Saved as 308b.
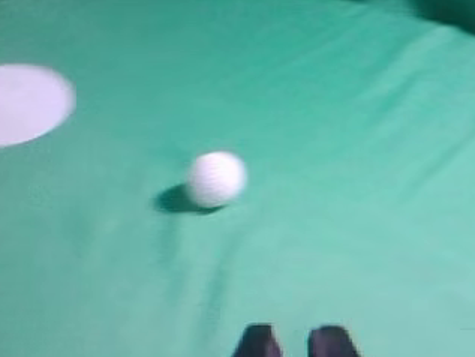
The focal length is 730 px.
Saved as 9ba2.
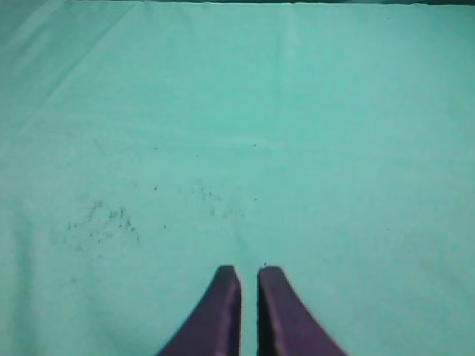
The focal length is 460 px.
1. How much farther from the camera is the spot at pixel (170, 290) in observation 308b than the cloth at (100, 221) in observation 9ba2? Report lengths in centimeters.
15.7
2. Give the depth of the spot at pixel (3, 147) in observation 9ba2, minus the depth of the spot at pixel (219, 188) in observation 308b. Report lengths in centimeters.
-12.5
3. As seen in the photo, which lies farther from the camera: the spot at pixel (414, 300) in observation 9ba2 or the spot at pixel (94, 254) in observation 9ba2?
spot at pixel (94, 254) in observation 9ba2
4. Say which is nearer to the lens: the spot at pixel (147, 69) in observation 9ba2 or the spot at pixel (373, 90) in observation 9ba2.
spot at pixel (373, 90) in observation 9ba2
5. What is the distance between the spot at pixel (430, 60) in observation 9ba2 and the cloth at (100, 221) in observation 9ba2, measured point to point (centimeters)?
36.6
